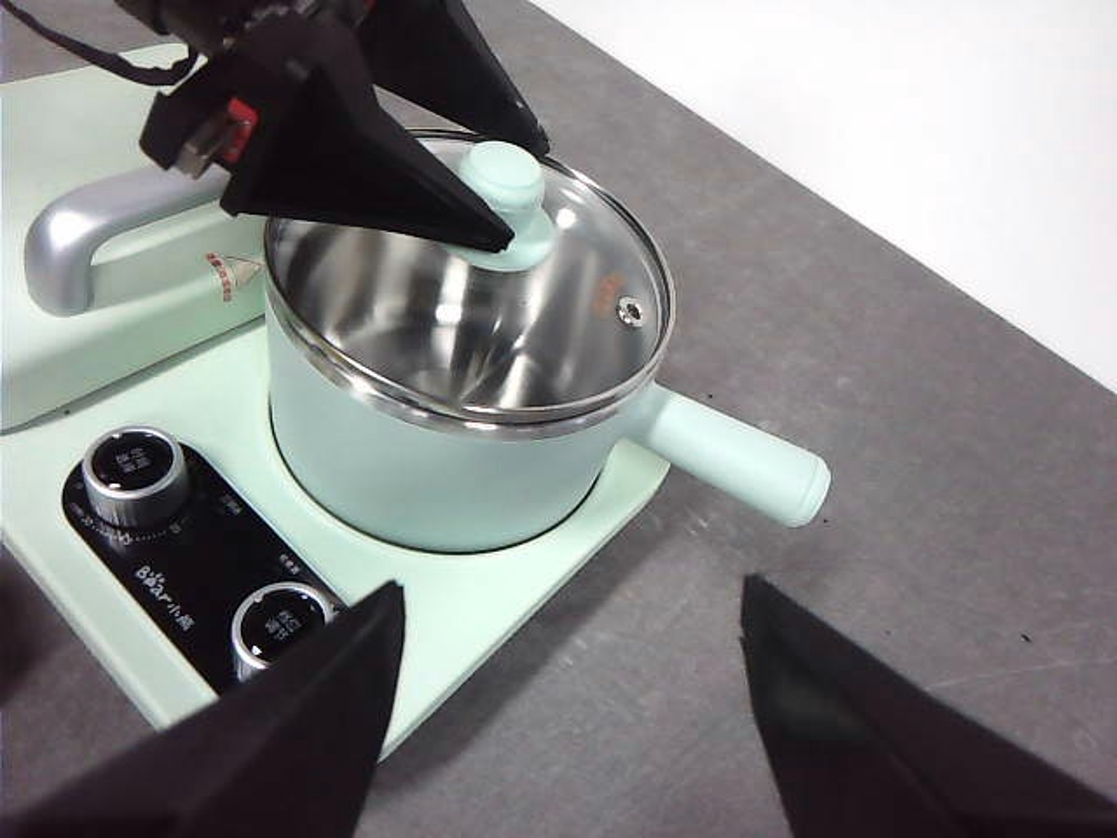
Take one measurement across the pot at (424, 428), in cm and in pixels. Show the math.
Actual size ≈ 14.8 cm
Edges: (526, 153), (556, 522)
Size in pixels = √((556 − 526)² + (522 − 153)²) = 370 px
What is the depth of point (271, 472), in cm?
32.3
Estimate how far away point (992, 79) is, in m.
0.59
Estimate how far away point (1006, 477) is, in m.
0.54
